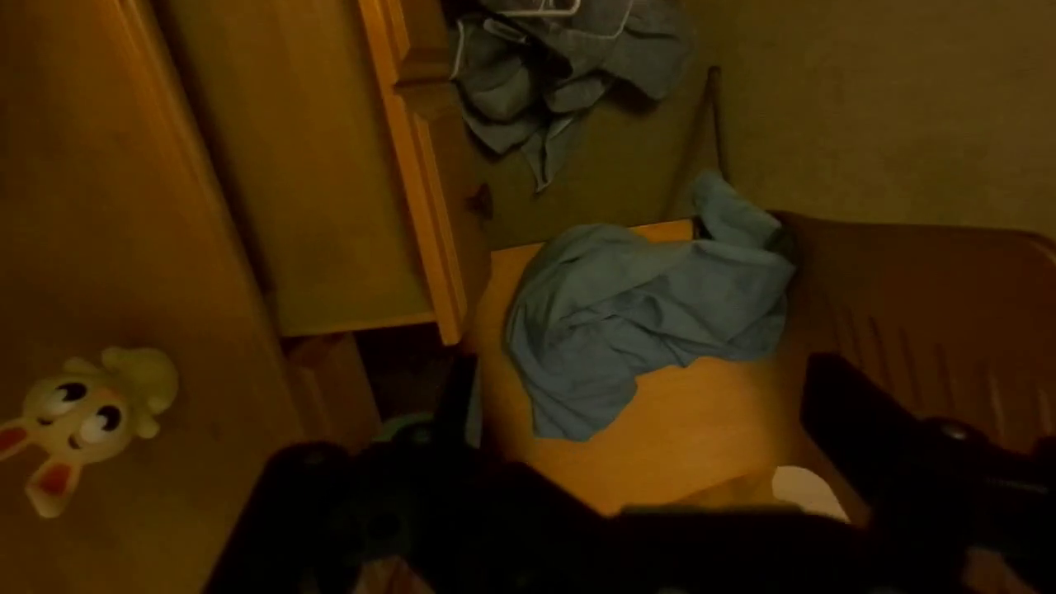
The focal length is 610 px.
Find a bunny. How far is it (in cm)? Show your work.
Position in the image: (93, 407)
Opposite edges: (54, 376), (118, 453)
Size in pixels = √((118 - 54)² + (453 - 376)²) = 100 px
Actual size ≈ 5.7 cm
Depth = focal length · actual size / size in pixels = 610 · 5.7 / 100 = 34.8 cm
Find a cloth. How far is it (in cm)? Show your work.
Position in the image: (629, 306)
Opposite edges: (514, 364), (785, 237)
Size in pixels = √((785 - 514)² + (364 - 237)²) = 299 px
Actual size ≈ 34.3 cm
Depth = focal length · actual size / size in pixels = 610 · 34.3 / 299 = 70.0 cm
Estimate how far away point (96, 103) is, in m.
0.37
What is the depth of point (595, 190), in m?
1.11
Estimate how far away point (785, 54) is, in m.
1.00
